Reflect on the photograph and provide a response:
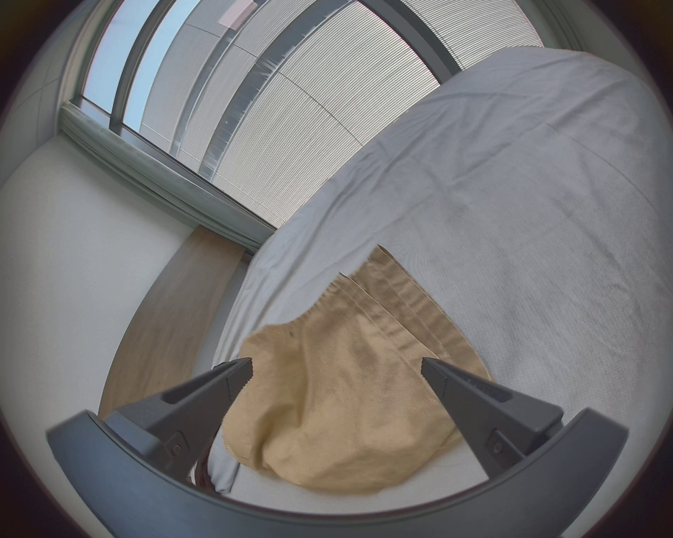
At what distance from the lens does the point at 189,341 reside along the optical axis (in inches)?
29.40

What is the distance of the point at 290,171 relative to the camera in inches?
37.54

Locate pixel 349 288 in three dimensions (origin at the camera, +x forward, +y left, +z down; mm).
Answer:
(264, -20, 29)

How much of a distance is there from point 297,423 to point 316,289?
23.6 cm

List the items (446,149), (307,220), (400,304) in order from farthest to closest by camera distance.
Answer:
(307,220)
(446,149)
(400,304)

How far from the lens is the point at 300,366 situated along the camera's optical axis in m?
0.238

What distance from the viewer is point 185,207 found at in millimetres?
945

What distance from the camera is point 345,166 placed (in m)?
0.735

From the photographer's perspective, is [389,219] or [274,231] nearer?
[389,219]

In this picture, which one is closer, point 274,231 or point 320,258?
point 320,258

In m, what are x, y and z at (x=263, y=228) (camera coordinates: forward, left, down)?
(1.152, 0.482, -0.271)

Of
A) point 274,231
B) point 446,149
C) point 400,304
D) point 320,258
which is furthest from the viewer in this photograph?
point 274,231

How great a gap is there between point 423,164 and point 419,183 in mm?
63

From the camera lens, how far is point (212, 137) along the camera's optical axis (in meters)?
0.799

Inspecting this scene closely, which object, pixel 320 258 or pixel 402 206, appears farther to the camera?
pixel 320 258

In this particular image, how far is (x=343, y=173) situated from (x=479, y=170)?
576 millimetres

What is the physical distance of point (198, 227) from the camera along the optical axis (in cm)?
108.0

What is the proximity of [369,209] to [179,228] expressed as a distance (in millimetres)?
1358

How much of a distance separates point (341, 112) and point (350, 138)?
140 millimetres

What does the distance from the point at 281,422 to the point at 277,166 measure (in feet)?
3.663

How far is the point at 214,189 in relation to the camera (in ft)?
3.345

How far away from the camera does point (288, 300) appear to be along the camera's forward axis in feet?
1.433

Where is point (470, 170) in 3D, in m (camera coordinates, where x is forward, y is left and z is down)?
(0.206, -0.197, -0.144)
